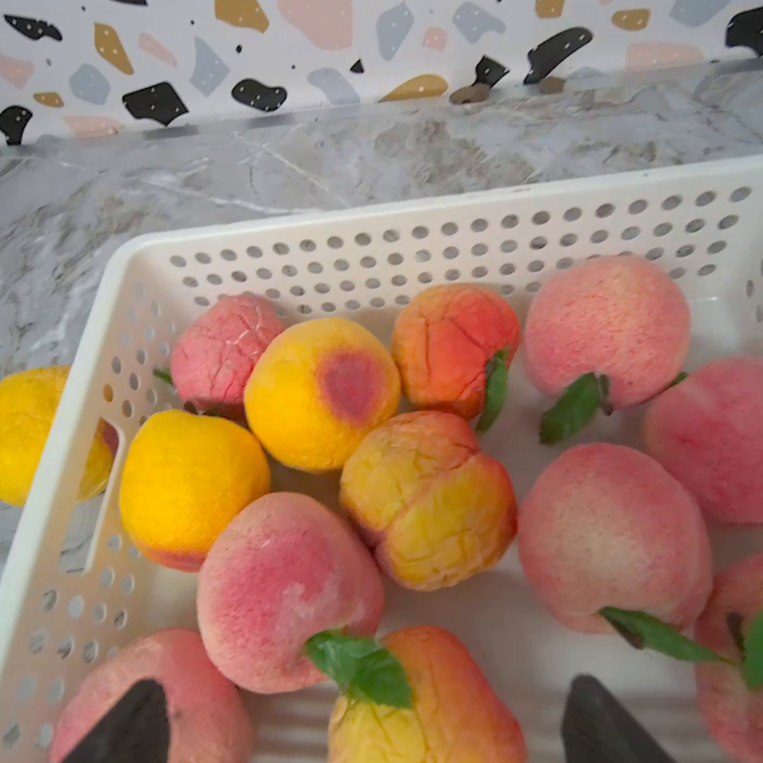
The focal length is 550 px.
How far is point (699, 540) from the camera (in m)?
0.188
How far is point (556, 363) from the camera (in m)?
0.251
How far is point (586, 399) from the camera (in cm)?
25.4
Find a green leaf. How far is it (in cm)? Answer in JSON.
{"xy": [353, 660], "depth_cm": 19.4}
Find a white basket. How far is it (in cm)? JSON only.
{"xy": [758, 228], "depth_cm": 25.8}
